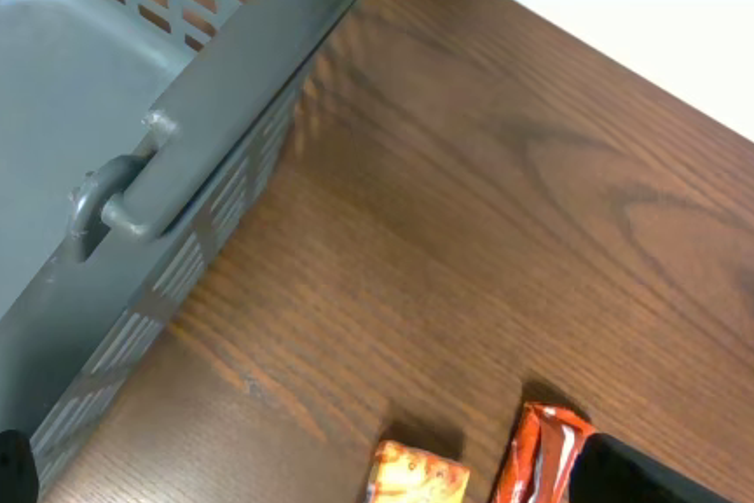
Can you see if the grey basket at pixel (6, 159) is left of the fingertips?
yes

